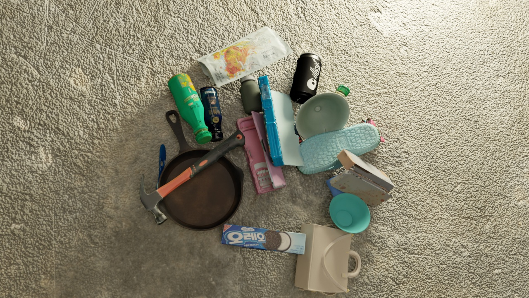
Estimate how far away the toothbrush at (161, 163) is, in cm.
105.5
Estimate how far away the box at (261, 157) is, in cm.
109.2
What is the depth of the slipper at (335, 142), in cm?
116.3
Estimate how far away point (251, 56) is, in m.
1.129
